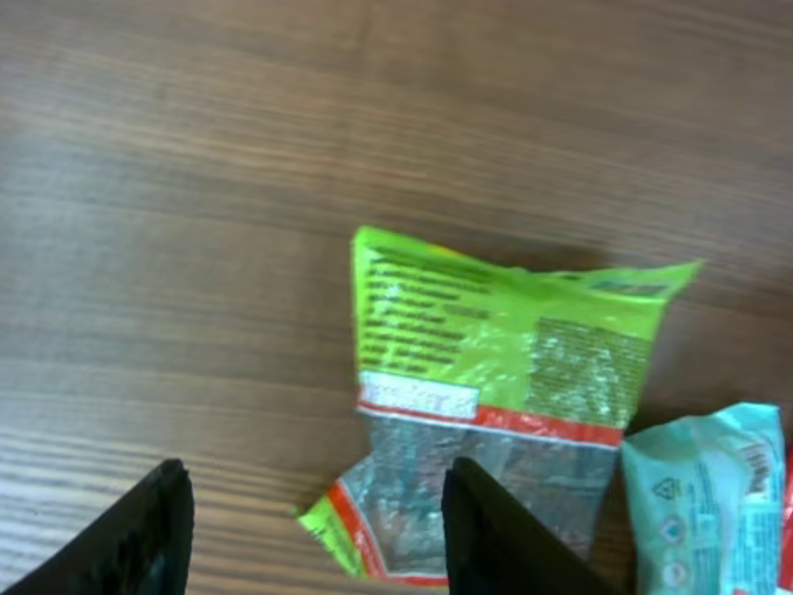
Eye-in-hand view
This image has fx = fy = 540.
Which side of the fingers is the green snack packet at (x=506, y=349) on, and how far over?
right 0.073 m
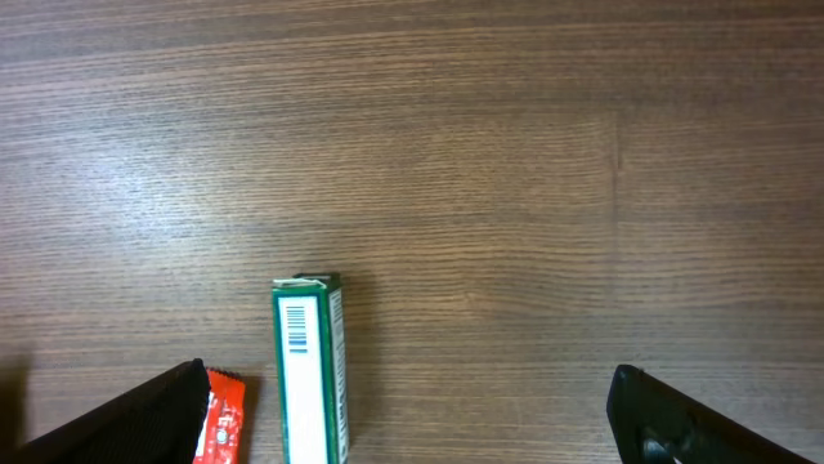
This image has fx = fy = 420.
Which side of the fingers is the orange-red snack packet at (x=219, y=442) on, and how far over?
left 0.097 m
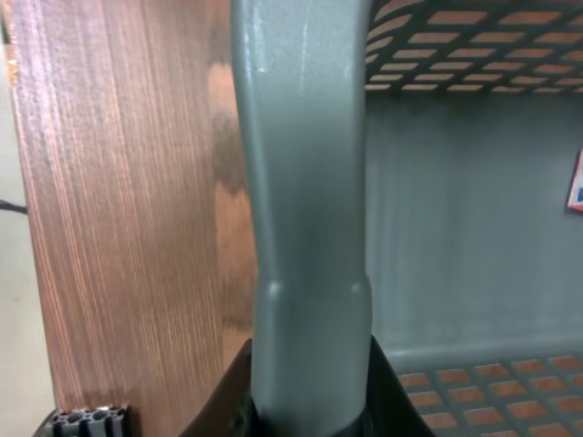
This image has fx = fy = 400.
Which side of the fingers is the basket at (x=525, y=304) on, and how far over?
right 0.192 m
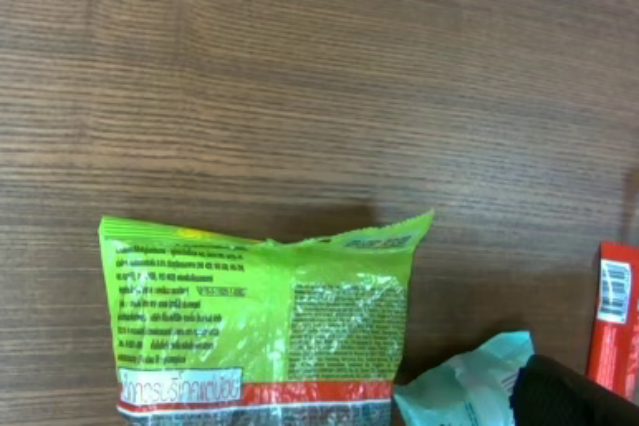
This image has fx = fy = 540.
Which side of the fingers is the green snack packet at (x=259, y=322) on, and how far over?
right 0.004 m
